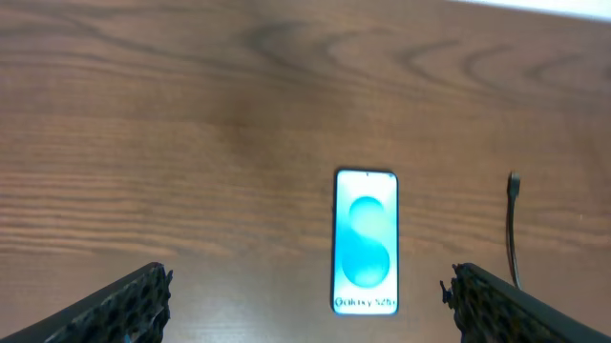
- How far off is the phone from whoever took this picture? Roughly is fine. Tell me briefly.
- 14 inches.
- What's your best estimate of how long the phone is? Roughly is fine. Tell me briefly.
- 6 inches.
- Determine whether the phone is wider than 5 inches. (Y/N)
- N
